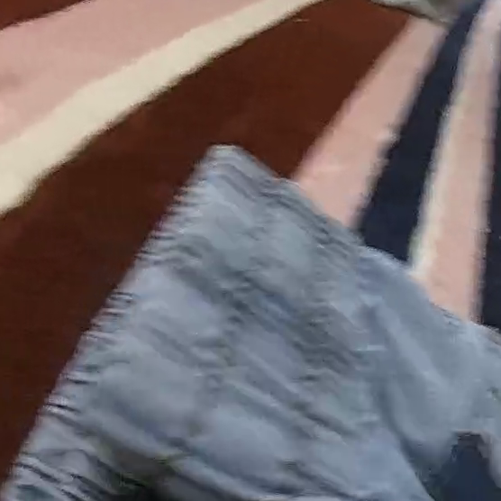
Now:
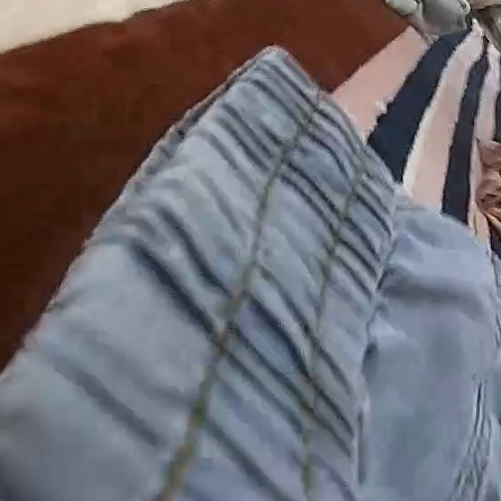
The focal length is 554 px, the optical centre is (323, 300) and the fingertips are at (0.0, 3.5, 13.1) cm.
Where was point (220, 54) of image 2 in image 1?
[155, 182]
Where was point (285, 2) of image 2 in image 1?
[236, 68]
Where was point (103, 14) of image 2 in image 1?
[0, 205]
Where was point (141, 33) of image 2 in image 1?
[49, 204]
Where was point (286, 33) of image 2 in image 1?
[245, 105]
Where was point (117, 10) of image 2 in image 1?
[16, 190]
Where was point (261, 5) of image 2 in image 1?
[204, 89]
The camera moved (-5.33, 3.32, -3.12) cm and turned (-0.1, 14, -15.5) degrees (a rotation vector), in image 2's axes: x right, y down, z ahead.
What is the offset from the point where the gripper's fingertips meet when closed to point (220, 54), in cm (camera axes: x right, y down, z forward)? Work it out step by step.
Match in image 1: (155, 182)
Lens distortion: noticeable, but triangulation still works here
With the camera's turn undone = (155, 182) rotated by (0.1, -14, 15.5) degrees = (38, 104)
Disparity in x = 38 - 220 = -182 px
Pixels from centre = 38 - 323 = -285 px
Depth = (focal length · move right - pixels from centre · move ahead) / disparity = (554 · (-5.33) - (-285) · (-3.12)) / (-182) = (-2952.82 - 889.2) / (-182) = -3842.02 / (-182) = 21.1 cm
Right of the camera ≈ -4.3 cm
Down from the camera ≈ -10.2 cm
Offset = (right, down, depth) - fingertips = (-4.3, -10.2, 21.1) - (0.0, 3.5, 13.1) = (-4.3, -13.7, 8.0) cm
Between the fingers? no
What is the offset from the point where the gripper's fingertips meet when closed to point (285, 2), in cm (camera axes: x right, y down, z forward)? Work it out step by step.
Match in image 1: (236, 68)
Lens distortion: noticeable, but triangulation still works here
With the camera's turn undone = (236, 68) rotated by (0.1, -14, 15.5) degrees = (162, 19)
Disparity in x = 162 - 285 = -123 px
Pixels from centre = 162 - 323 = -161 px
Depth = (focal length · move right - pixels from centre · move ahead) / disparity = (554 · (-5.33) - (-161) · (-3.12)) / (-123) = (-2952.82 - 502.32) / (-123) = -3455.14 / (-123) = 28.1 cm
Right of the camera ≈ -2.1 cm
Down from the camera ≈ -17.0 cm
Offset = (right, down, depth) - fingertips = (-2.1, -17.0, 28.1) - (0.0, 3.5, 13.1) = (-2.1, -20.5, 15.0) cm
Between the fingers? no
